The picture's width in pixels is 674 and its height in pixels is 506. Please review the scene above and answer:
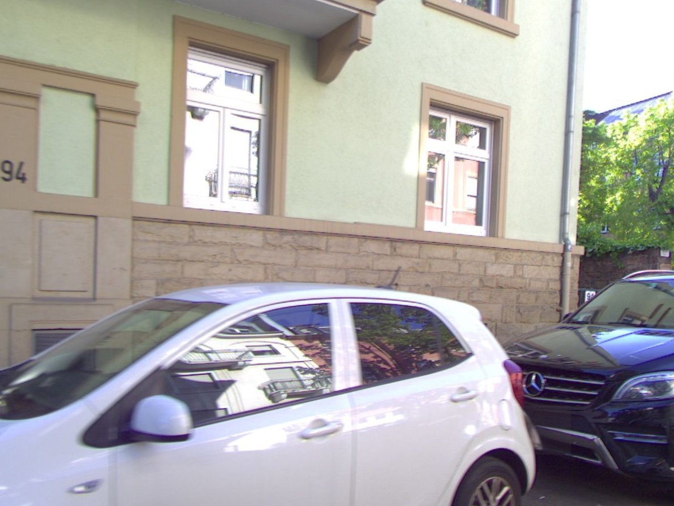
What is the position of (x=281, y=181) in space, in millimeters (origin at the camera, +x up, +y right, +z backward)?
(862, -706, -7168)

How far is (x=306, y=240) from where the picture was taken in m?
7.23

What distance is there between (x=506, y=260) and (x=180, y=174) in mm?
5427

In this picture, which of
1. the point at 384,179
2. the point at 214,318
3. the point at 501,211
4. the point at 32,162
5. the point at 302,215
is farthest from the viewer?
the point at 501,211

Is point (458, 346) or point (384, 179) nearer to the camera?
point (458, 346)

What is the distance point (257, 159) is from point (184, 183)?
0.98 metres

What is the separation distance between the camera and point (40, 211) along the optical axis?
5623 millimetres

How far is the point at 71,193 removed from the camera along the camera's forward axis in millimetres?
5732

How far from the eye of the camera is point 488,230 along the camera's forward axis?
9292 mm

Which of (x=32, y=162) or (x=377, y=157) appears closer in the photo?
(x=32, y=162)

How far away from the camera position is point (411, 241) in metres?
8.20

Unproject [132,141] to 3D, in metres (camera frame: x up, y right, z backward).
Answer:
(1.17, -2.24, -6.20)

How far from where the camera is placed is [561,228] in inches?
392

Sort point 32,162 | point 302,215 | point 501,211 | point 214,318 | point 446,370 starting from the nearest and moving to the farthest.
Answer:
point 214,318 < point 446,370 < point 32,162 < point 302,215 < point 501,211

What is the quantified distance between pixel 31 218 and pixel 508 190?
705 centimetres

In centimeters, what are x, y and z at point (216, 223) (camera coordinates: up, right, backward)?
(33, -143, -667)

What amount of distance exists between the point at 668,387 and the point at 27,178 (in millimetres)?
5833

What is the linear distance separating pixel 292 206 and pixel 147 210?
187 centimetres

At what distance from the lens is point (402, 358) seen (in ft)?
10.3

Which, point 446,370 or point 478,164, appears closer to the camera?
point 446,370

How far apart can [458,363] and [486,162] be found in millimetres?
6839

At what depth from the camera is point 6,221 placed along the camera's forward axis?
543 centimetres

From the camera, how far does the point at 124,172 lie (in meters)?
6.06
